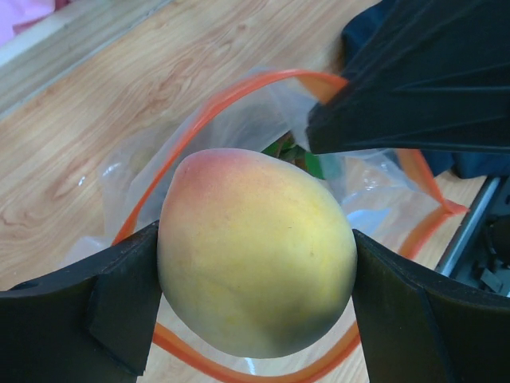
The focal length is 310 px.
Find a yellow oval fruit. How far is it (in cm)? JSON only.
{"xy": [257, 246], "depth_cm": 9.6}
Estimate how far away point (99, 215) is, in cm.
29.5
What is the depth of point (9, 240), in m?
0.274
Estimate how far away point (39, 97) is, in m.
0.308
